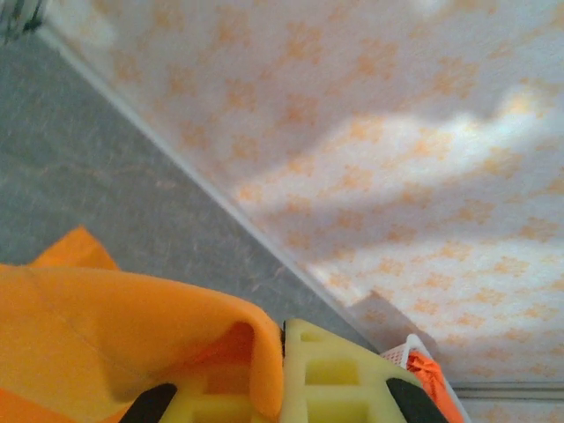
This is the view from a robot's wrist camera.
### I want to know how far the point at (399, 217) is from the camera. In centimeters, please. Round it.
58 centimeters

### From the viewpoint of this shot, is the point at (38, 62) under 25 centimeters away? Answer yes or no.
no

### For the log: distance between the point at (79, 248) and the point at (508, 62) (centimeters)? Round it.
55 centimeters

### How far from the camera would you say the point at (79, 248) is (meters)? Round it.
0.43 meters

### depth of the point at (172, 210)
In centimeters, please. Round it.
55 centimeters

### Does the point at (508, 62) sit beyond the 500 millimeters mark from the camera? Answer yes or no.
no

